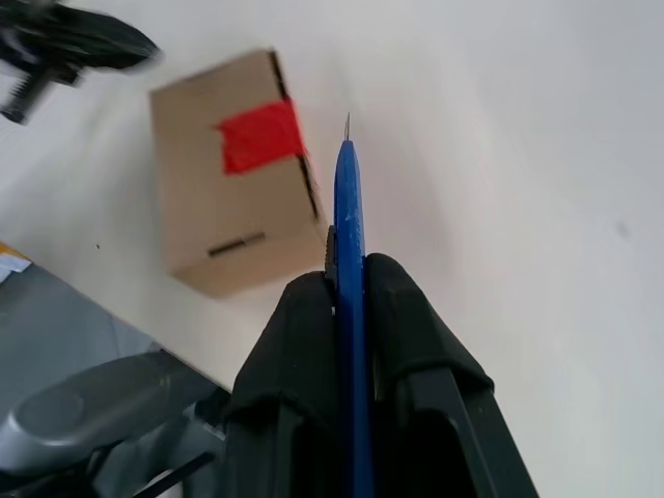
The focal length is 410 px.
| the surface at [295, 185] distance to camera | 9.3 inches |
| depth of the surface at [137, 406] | 18.0 inches |
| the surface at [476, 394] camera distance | 2.4 inches |
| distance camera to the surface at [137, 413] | 17.9 inches |
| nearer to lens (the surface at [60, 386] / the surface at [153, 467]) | The surface at [60, 386] |
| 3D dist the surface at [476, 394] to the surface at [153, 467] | 38.3 inches |
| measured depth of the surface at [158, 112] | 11.0 inches |
